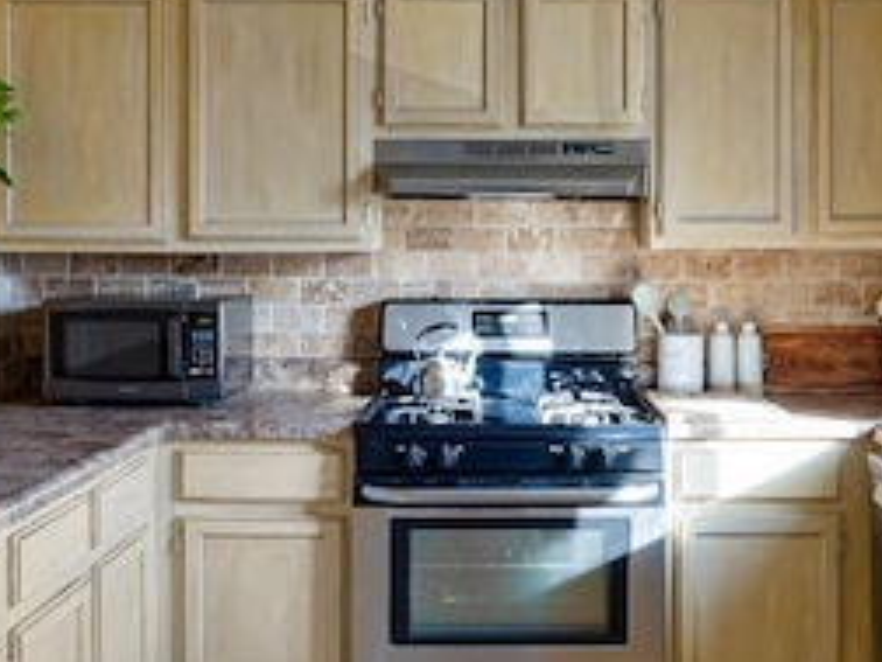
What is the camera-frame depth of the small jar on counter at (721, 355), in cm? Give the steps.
Edge pixels: (721, 319), (721, 391)
Real size across the view ≈ 21.9 cm
Size in the image = 391 - 319 = 72 px
Focal length ≈ 1130 px
Distance = focal length · real size / size in the image = 1130 · 21.9 / 72 = 343.7 cm
